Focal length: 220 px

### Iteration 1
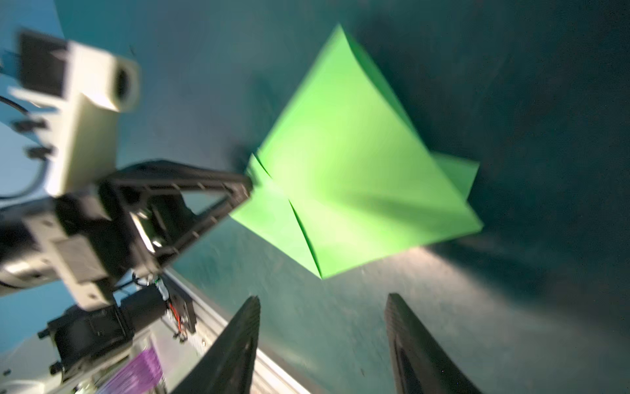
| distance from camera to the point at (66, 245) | 0.117 m. |
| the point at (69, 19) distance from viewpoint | 0.397 m. |
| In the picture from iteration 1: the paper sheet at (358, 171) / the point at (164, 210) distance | 0.131 m. |

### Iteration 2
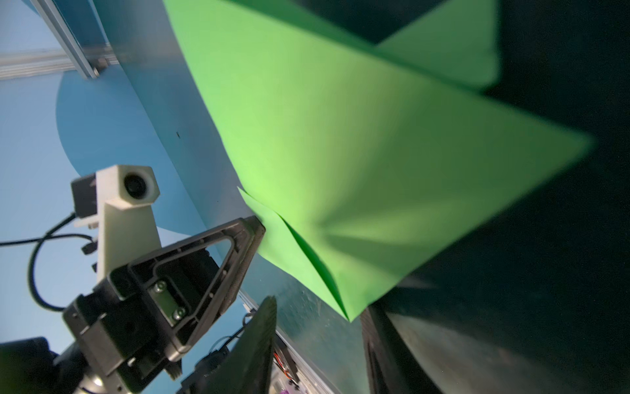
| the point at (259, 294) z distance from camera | 0.341 m. |
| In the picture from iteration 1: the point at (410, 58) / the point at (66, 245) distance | 0.191 m. |
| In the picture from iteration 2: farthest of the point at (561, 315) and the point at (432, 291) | The point at (432, 291). |
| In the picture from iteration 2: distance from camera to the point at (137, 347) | 0.123 m. |
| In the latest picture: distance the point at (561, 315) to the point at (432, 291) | 0.027 m. |
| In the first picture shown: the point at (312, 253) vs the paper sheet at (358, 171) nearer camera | The paper sheet at (358, 171). |
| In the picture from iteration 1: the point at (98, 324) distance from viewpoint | 0.326 m. |
